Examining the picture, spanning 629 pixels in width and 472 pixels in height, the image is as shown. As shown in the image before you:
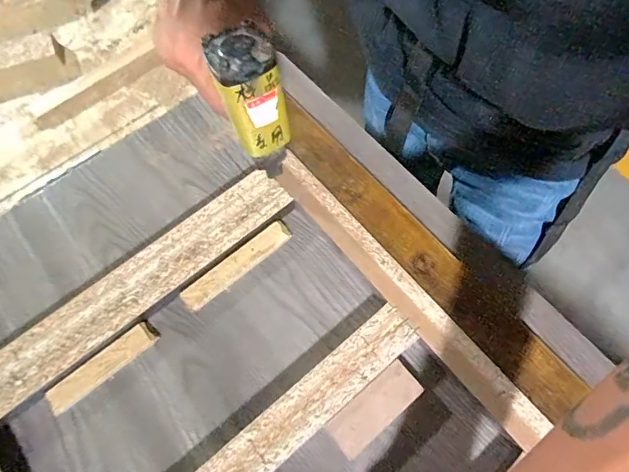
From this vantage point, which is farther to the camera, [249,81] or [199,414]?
[199,414]

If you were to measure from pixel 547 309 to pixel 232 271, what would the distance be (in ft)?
0.92

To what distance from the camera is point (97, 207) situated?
1.340 feet

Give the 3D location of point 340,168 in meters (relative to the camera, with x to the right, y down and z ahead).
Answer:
(0.026, -0.067, 0.411)

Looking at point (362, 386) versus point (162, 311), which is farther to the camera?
point (162, 311)

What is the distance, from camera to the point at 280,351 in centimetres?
35.7

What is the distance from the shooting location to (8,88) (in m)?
0.49

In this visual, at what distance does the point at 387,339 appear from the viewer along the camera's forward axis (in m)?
0.34

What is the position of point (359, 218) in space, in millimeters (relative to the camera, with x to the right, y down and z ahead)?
(42, -17, 389)

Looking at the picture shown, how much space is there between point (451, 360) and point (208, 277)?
220 mm

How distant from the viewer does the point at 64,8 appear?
538 millimetres

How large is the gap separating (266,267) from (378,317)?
111 millimetres

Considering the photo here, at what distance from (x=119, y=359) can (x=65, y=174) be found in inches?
8.43

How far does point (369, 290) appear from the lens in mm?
376

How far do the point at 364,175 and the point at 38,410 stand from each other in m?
0.35

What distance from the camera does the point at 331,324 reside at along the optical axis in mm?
366

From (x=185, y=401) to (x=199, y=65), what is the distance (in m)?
0.26

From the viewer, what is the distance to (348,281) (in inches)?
15.03

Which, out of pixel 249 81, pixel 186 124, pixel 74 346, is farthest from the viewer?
pixel 186 124

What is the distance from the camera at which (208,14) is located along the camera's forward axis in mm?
294

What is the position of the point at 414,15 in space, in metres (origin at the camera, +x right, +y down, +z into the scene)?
(0.092, -0.205, 0.384)

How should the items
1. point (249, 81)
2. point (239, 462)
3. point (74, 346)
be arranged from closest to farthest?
point (249, 81)
point (239, 462)
point (74, 346)

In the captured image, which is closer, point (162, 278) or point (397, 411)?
point (397, 411)
